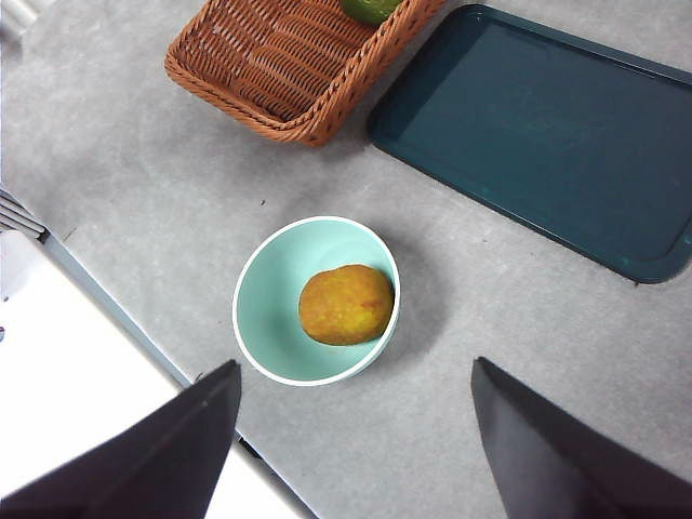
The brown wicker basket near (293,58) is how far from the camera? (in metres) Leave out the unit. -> 0.481
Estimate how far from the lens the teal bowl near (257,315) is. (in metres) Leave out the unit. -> 0.357
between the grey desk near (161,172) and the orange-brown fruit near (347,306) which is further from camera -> grey desk
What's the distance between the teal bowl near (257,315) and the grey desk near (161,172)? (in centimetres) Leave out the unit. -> 21.9
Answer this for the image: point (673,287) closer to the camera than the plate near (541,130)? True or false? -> true
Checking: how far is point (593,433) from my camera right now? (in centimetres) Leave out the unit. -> 8.4
